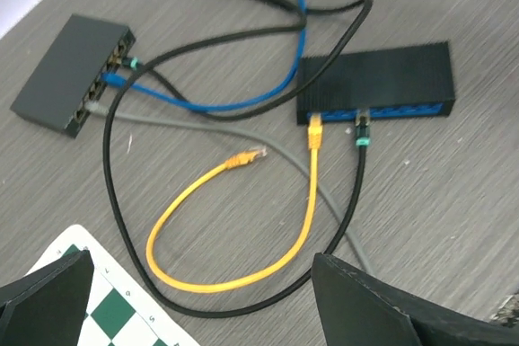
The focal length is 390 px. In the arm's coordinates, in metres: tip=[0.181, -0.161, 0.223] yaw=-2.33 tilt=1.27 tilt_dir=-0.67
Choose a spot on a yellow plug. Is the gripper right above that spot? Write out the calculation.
Yellow plug: at (315, 122)
Spot straight below the gripper: (272, 320)
Error right in the picture: about 0.057 m
Error up in the picture: about 0.182 m
Picture right, in the arm's axes = (cos(yaw), sin(yaw)) = (cos(-2.33), sin(-2.33)) = (-0.688, -0.725)
Picture up, in the arm's axes = (-sin(yaw), cos(yaw)) = (0.725, -0.688)
Move = error right * picture right + error up * picture up = 0.057 * (-0.688, -0.725) + 0.182 * (0.725, -0.688) = (0.093, -0.167) m
Target = tip + move = (0.181, -0.161) + (0.093, -0.167) = (0.274, -0.328) m
Length of the move = sqrt(0.093^2 + (-0.167)^2) = 0.191 m
Lined up (within 0.02 m)? 0.191 >= 0.02, so no
